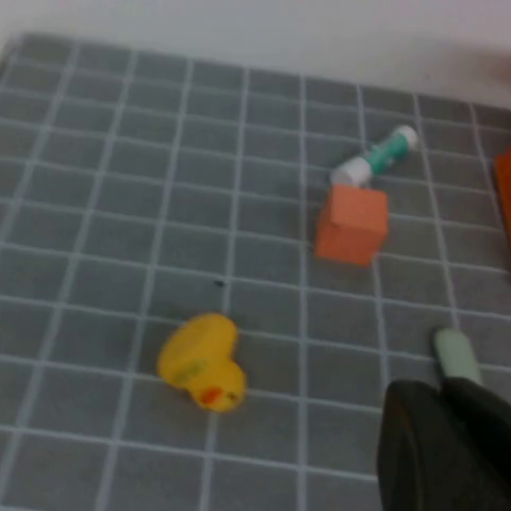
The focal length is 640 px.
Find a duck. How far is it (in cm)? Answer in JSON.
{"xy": [197, 364], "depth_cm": 32.5}
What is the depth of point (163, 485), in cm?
32.0
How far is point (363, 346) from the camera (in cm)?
39.1
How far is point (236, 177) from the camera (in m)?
0.477
